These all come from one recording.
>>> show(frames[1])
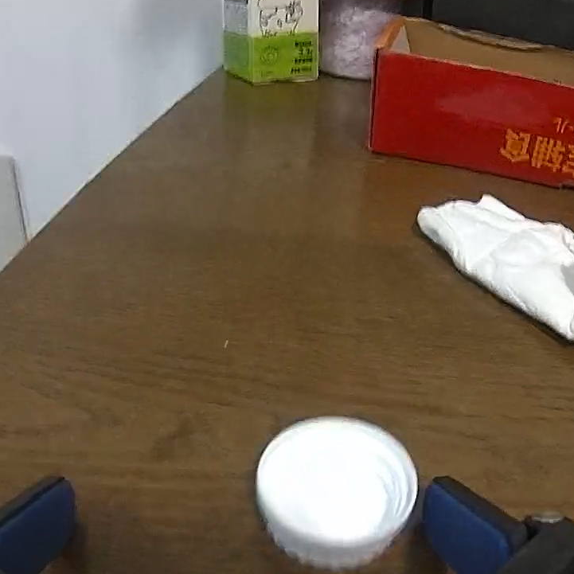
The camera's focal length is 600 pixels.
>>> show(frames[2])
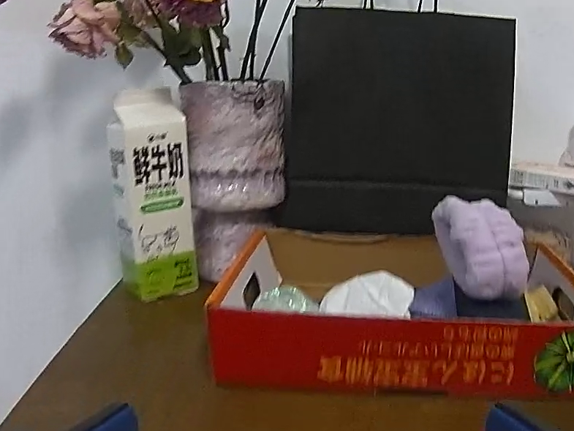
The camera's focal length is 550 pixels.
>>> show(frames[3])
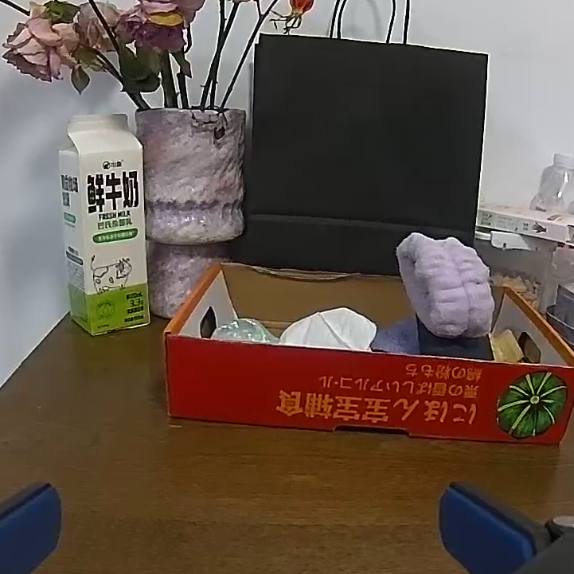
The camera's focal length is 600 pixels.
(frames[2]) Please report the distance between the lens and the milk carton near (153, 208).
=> about 57.6 cm
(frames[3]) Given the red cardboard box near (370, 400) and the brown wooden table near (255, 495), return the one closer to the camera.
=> the brown wooden table
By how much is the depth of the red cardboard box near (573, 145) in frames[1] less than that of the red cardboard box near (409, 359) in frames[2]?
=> 8.8 cm
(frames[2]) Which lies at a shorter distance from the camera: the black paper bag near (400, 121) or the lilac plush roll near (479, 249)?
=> the lilac plush roll
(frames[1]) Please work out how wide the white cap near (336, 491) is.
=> about 4.1 cm
